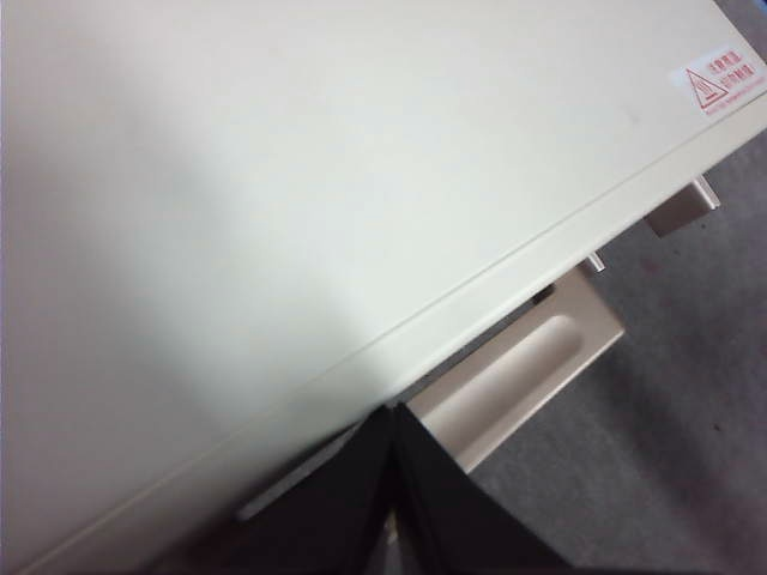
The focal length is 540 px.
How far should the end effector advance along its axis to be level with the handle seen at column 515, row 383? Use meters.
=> 0.022 m
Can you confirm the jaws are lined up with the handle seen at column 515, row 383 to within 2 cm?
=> No
